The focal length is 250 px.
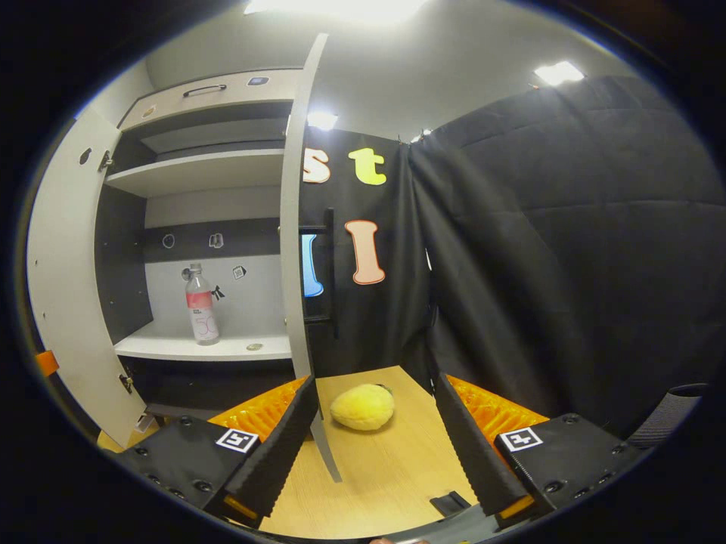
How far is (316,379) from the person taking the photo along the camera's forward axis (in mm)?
887

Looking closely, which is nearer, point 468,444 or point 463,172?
point 468,444

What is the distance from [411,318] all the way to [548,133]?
1062mm

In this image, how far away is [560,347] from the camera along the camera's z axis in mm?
547

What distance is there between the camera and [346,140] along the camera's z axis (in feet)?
3.587

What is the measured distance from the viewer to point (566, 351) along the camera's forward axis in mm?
527

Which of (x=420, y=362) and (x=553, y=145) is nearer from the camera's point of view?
(x=553, y=145)

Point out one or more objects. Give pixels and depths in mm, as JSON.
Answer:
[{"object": "yellow plush toy", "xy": [362, 406], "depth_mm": 550}]

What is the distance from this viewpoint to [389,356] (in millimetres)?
1048

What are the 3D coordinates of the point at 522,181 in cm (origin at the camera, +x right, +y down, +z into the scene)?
(54.8, -36.5, 65.7)

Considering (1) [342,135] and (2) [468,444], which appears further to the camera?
(1) [342,135]

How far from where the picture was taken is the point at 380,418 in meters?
0.532

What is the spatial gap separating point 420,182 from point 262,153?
3.193 ft

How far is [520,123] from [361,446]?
129.8 centimetres

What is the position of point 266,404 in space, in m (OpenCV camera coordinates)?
(-0.052, 0.079, 0.103)

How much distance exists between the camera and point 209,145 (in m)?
0.431

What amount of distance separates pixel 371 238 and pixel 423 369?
2.507 ft

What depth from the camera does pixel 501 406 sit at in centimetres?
8.7
